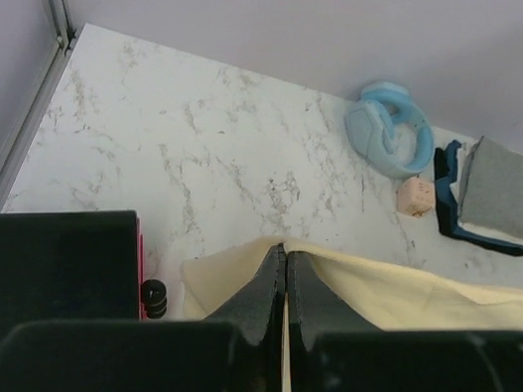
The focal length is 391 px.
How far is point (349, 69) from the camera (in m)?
0.794
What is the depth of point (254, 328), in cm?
7.4
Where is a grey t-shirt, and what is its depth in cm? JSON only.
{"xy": [509, 188], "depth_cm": 77.9}
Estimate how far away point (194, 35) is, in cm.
74.2
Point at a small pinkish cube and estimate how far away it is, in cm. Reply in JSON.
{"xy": [416, 196], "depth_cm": 74.9}
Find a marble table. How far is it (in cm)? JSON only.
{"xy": [217, 144], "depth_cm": 71.9}
